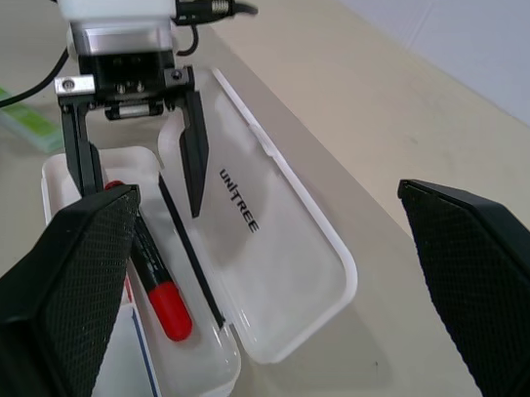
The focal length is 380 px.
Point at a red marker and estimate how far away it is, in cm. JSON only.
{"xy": [162, 292], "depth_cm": 24.1}
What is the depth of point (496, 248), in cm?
6.5
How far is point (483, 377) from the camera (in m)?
0.068
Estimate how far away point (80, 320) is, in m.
0.066
